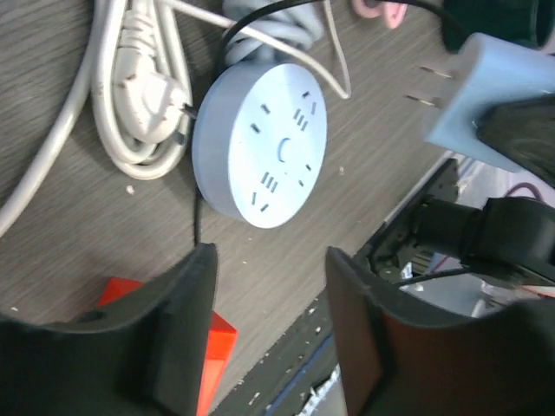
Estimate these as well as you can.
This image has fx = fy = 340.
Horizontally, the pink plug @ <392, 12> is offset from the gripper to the right.
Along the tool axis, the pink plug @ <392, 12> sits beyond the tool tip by 20.7 centimeters.
